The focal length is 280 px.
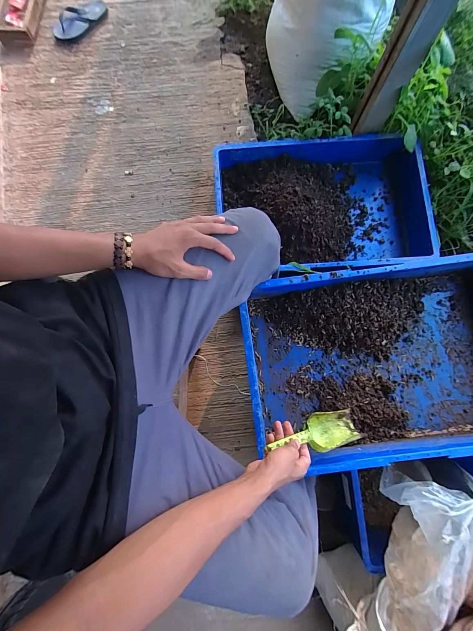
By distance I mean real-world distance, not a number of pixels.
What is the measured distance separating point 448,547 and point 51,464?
714mm

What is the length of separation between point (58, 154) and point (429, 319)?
1.42 meters

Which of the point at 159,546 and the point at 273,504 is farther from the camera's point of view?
the point at 273,504

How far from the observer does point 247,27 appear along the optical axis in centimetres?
123.7

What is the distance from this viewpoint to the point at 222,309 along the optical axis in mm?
482

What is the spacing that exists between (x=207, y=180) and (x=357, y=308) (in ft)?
2.42

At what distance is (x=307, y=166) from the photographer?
3.413 ft

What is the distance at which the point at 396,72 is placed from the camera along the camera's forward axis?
0.79 meters

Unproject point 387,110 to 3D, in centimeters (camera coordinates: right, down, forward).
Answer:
(48.5, -66.0, 90.3)

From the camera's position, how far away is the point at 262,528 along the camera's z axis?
42.8 centimetres

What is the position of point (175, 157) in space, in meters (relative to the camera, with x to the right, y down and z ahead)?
(-0.239, -0.618, 1.097)

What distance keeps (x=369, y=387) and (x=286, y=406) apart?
226mm

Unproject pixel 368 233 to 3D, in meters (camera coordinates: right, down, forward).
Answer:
(0.483, -0.299, 1.027)

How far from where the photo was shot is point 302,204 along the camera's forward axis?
2.954 feet

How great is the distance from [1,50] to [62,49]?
0.28 meters

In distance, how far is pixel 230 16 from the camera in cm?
121.9

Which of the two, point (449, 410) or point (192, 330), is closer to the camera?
point (192, 330)

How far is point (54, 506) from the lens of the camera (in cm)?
29.4

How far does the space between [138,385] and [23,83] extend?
152.0cm

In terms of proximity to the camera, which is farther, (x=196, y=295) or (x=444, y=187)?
(x=444, y=187)

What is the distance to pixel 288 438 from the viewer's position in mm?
524

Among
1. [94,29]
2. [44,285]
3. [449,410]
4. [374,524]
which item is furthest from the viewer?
[94,29]

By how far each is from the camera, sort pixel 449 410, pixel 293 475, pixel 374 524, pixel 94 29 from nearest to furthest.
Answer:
1. pixel 293 475
2. pixel 449 410
3. pixel 374 524
4. pixel 94 29
